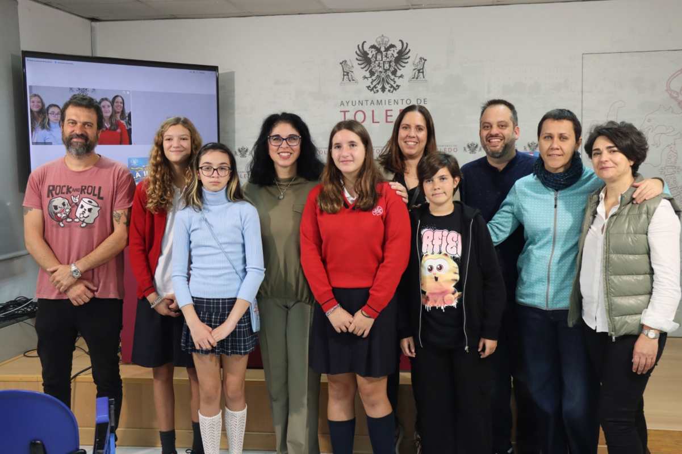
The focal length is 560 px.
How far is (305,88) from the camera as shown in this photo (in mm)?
4781

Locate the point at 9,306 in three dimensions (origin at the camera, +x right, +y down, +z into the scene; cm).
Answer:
(-228, 55, 388)

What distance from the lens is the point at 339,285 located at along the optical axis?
2205 mm

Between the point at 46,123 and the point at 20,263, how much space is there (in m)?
1.03

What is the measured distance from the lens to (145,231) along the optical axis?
2.46 metres

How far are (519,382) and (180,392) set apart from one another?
5.57 feet

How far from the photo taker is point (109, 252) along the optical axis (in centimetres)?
249

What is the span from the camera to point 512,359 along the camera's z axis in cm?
244

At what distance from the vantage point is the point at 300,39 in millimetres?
4750

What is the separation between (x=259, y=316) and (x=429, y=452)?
2.92ft

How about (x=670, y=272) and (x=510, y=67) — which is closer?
(x=670, y=272)

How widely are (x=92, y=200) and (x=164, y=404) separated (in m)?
0.98

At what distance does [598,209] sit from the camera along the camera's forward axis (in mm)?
2061

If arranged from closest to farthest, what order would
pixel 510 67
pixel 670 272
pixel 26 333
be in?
pixel 670 272, pixel 26 333, pixel 510 67

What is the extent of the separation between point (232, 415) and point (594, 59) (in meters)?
3.76

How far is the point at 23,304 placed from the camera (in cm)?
394

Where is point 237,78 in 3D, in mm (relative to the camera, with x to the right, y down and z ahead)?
(-896, -1280, 4855)

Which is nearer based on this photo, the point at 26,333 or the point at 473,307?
the point at 473,307

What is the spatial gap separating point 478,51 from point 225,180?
2946mm

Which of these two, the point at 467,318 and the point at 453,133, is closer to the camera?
the point at 467,318

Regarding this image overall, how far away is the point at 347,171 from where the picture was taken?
2.22 m

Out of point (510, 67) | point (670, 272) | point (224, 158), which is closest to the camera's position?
point (670, 272)

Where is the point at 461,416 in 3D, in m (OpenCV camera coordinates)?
(0.47, 0.75, 2.22)
